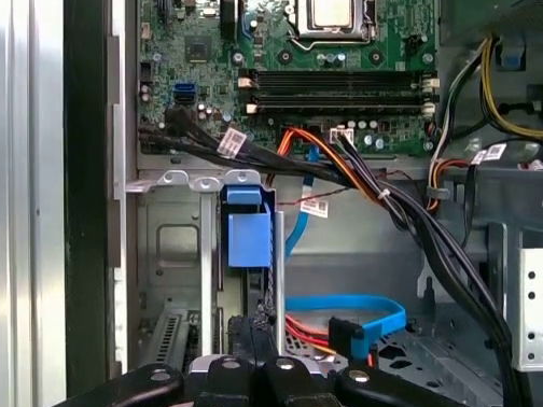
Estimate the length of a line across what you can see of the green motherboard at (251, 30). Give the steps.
Real size ≈ 24.2 cm
Opposite edges: (140, 30), (434, 30)
Size in pixels = 434 - 140 = 294 px
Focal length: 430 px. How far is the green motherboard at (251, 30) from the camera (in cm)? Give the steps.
Distance from the camera = focal length * real size / size in pixels = 430 * 24.2 / 294 = 35.4 cm
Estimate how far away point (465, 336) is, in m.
0.314
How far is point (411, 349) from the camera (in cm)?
32.4
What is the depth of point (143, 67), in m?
0.341
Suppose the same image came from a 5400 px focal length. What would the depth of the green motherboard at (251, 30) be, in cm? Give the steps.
Distance from the camera = focal length * real size / size in pixels = 5400 * 24.2 / 294 = 444.5 cm
